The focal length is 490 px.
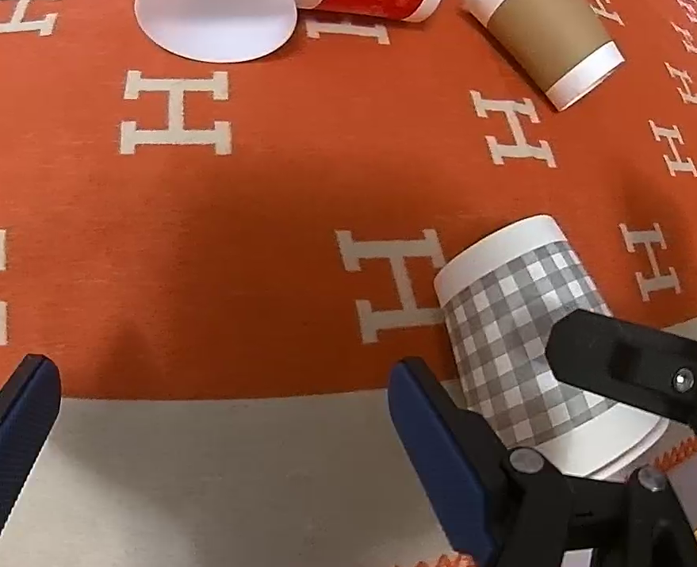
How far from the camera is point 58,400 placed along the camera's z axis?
104mm

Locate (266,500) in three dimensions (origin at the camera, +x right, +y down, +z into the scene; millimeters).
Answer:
(-24, 75, 154)

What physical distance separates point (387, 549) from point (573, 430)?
7.9cm

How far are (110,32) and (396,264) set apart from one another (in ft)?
0.556

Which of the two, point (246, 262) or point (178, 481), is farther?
point (246, 262)

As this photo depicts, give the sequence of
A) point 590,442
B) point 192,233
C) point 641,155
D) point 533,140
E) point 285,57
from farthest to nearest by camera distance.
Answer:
point 641,155 → point 533,140 → point 285,57 → point 192,233 → point 590,442

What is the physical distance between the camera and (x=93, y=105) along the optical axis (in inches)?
6.87

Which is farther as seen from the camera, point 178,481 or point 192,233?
point 192,233

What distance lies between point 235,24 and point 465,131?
4.77 inches

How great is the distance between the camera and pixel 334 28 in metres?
0.227

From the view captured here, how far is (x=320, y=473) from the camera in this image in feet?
0.533

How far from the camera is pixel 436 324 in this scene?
193 millimetres

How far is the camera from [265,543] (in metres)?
0.149

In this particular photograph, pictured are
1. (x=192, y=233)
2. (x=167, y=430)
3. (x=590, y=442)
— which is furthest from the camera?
(x=192, y=233)

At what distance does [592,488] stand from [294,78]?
199mm

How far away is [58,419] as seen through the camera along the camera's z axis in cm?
13.8

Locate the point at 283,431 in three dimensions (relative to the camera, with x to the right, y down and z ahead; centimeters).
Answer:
(-2.0, 5.1, 16.3)

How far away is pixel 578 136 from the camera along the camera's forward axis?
0.261 meters

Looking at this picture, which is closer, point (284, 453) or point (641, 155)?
point (284, 453)

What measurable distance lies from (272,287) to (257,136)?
0.214ft

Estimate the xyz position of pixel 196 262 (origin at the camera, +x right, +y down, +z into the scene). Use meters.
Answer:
(-0.055, -0.007, 0.170)

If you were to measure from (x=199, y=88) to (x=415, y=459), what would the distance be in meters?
0.171

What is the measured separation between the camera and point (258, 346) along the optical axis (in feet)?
0.554
